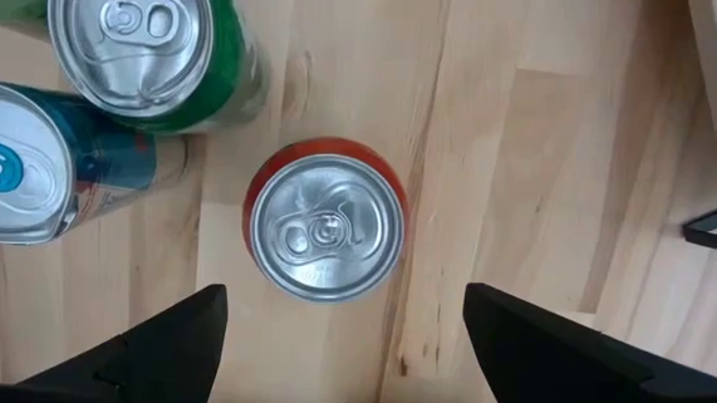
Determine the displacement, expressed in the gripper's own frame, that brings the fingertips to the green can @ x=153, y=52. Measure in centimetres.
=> Left by 6.0 cm, up by 6.3 cm and forward by 3.9 cm.
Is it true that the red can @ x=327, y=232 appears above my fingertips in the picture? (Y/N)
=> Y.
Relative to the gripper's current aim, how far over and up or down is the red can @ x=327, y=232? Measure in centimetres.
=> Left by 0.6 cm and up by 0.5 cm.
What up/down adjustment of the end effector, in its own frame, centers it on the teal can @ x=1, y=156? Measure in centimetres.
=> Up by 3.3 cm.
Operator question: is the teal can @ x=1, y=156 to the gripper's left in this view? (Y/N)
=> Y.
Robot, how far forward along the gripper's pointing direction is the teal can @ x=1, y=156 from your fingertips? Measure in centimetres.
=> About 3.0 cm.
